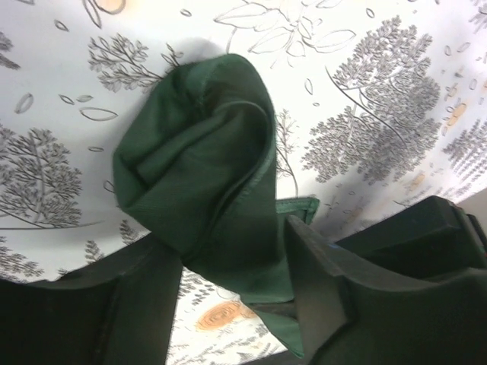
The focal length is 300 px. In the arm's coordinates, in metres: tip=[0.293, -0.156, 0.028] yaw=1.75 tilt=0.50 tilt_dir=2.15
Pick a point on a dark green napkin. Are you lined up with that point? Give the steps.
Dark green napkin: at (195, 157)
Going straight down, the gripper lands at: (234, 221)
Offset right in the picture ≈ -0.020 m
Offset up in the picture ≈ 0.049 m
Picture right, in the arm's axes = (cos(yaw), sin(yaw)) = (cos(1.75), sin(1.75)) = (-0.178, 0.984)
Picture up, in the arm's axes = (-sin(yaw), cos(yaw)) = (-0.984, -0.178)
Move = offset right × picture right + offset up × picture up = -0.020 × (-0.178, 0.984) + 0.049 × (-0.984, -0.178) = (-0.045, -0.028) m
Target = tip + move = (0.293, -0.156) + (-0.045, -0.028) = (0.248, -0.184) m
Length of the move = √((-0.045)² + (-0.028)²) = 0.053 m
Lined up (within 0.02 m)? 0.053 ≥ 0.02, so no
